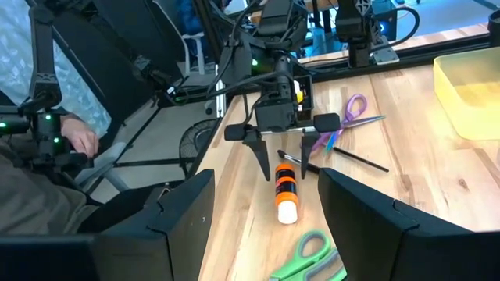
1. If someone wants the gripper to back off from the purple scissors, which way, right or left, should they move it in the camera's view?
left
2. In the camera's view, which way, left or right, should the purple scissors be pushed to move it away from the gripper?
right
3. If you scatter-plot the objects' pixel coordinates on matplotlib's default y-up axes without inverting them, which of the purple scissors or the white cap located at 287,207 is plotted higher?
the white cap
